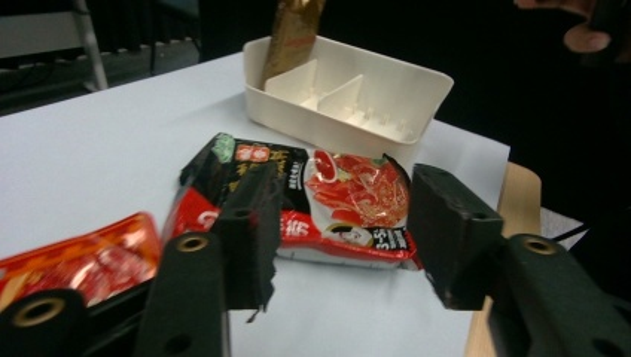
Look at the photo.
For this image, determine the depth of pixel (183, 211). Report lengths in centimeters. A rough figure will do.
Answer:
about 24 cm
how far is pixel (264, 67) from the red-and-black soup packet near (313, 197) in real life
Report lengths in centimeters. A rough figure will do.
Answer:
about 20 cm
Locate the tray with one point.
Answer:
(417, 89)
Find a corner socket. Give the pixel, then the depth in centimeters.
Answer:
corner socket not found
